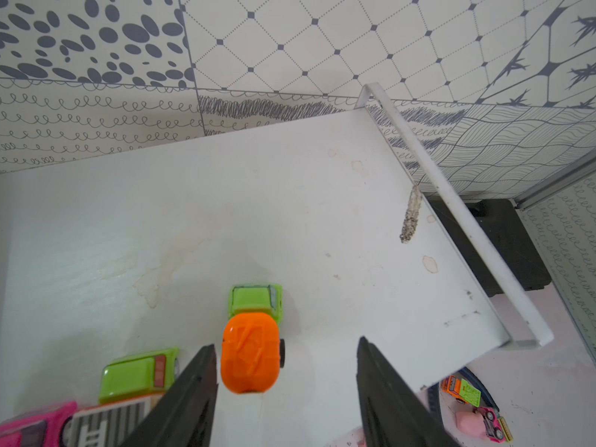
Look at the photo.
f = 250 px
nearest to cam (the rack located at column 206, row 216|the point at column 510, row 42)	The rack located at column 206, row 216.
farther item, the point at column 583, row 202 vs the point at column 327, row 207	The point at column 583, row 202.
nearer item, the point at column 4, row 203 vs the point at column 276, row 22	The point at column 4, row 203.
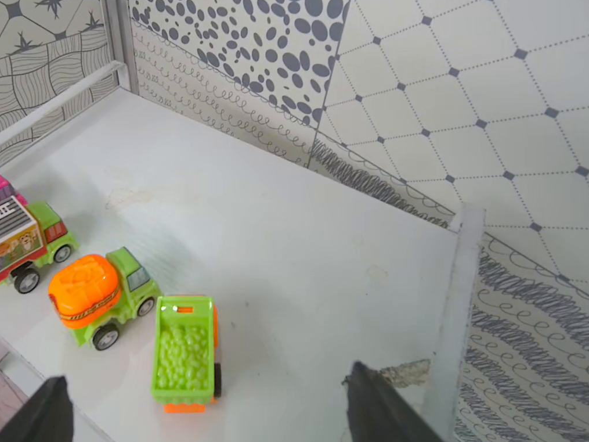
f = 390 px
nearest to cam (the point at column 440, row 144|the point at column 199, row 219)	The point at column 199, row 219.
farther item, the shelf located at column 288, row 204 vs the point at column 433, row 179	The point at column 433, row 179.
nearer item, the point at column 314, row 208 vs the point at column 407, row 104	The point at column 314, row 208.
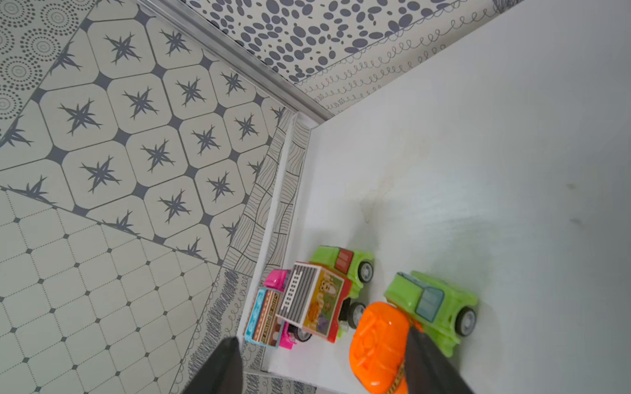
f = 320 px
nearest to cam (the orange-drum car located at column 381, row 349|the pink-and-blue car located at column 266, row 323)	The orange-drum car.
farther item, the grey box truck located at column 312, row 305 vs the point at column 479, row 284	The grey box truck located at column 312, row 305.
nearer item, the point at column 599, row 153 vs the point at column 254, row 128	The point at column 599, row 153.
